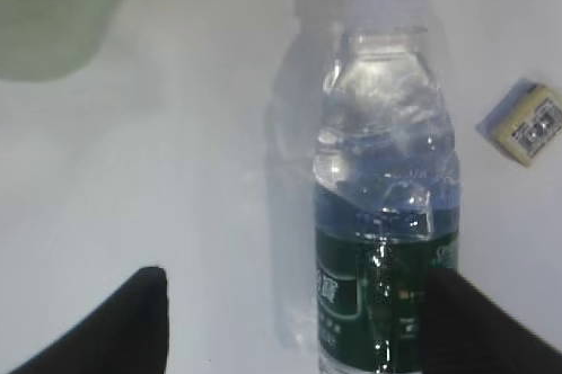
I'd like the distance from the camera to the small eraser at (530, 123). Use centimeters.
24.8 cm.
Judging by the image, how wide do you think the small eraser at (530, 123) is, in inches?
0.9 in.
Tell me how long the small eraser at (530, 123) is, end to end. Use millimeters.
33 mm.
